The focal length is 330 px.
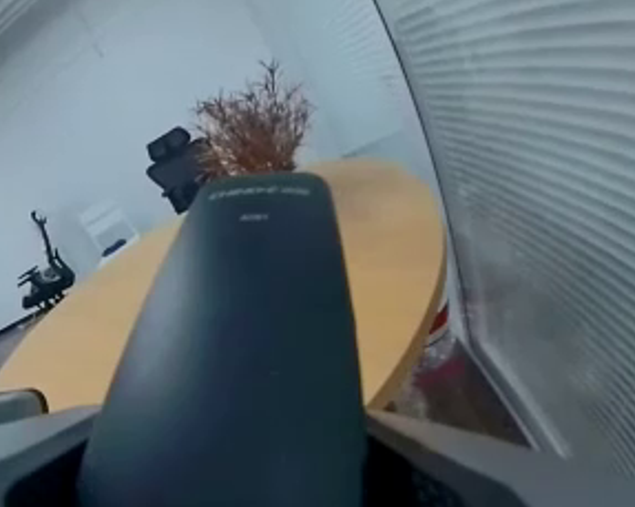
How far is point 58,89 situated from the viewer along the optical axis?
7.404ft

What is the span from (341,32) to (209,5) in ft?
7.397

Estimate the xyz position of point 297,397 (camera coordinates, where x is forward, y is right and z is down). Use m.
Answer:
(0.085, -0.004, 0.038)

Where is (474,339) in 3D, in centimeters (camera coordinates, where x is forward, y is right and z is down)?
(105.3, 50.6, 27.2)

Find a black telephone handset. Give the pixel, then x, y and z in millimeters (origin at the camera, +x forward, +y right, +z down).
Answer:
[231,386], at (83, -22, 35)

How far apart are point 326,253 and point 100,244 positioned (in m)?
2.960

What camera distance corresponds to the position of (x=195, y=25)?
2.336 metres

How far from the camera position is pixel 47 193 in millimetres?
2551

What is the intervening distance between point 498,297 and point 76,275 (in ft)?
11.735

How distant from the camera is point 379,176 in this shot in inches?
25.01

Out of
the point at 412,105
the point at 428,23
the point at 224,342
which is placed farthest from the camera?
the point at 412,105

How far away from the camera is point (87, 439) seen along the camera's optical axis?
0.223 feet

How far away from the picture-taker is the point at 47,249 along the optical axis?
7.980 feet

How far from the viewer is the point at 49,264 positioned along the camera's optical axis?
253.6 cm

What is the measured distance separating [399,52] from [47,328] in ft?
3.326

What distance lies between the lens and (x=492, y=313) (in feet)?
2.802

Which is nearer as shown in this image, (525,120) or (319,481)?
(319,481)

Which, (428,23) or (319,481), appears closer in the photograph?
(319,481)
